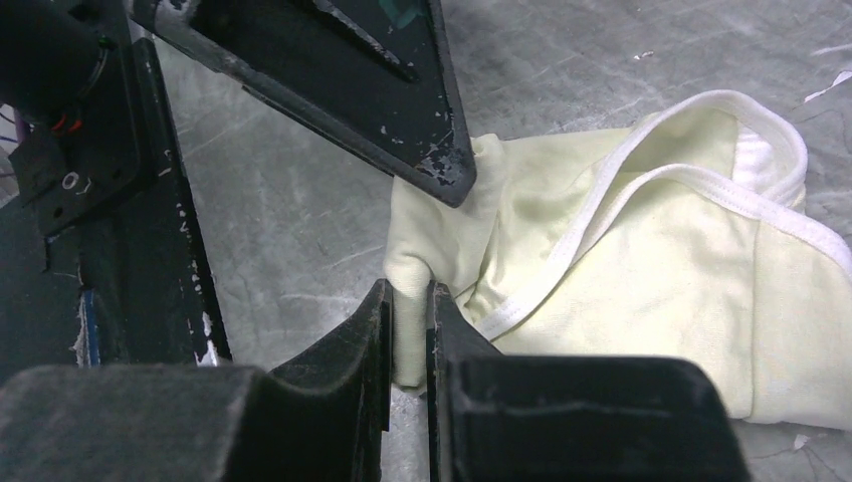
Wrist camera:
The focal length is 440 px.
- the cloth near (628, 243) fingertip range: 7 cm
